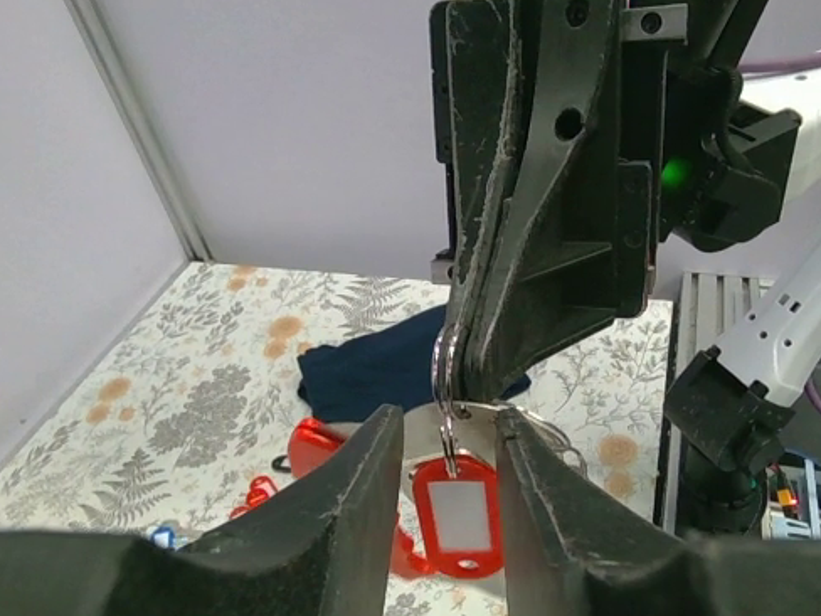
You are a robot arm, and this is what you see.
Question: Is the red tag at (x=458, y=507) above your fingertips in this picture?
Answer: no

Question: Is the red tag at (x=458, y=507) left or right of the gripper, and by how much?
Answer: right: 0.4 cm

